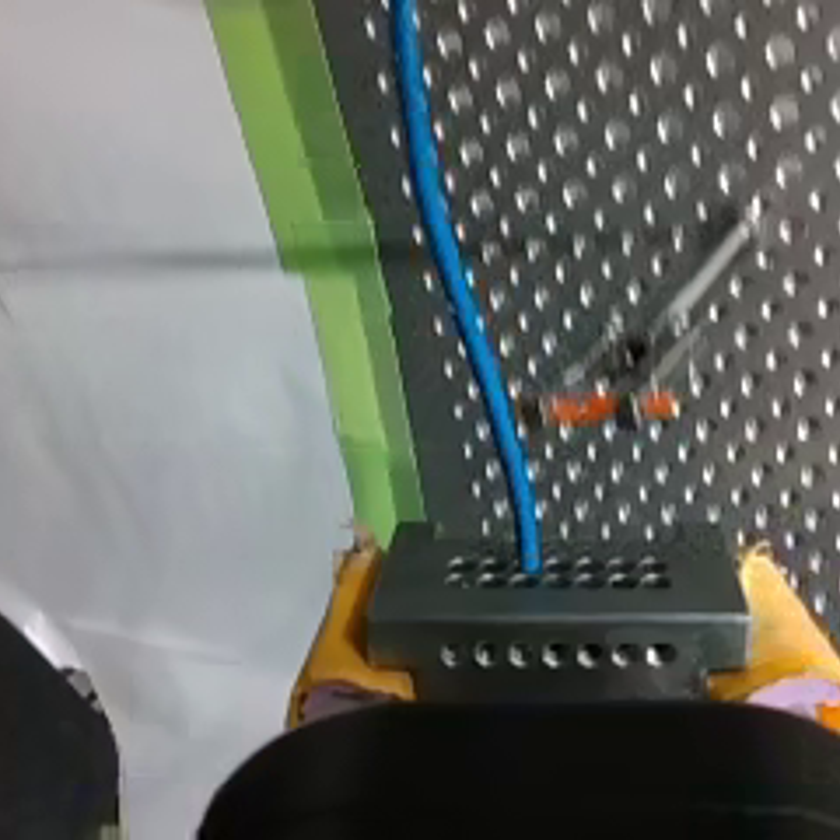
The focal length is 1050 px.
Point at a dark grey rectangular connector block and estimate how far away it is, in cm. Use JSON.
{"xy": [610, 628], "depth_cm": 10.9}
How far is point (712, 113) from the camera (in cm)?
36.7
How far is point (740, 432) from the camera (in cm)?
41.7
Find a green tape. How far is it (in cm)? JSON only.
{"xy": [281, 82], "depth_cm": 42.5}
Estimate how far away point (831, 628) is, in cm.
44.2
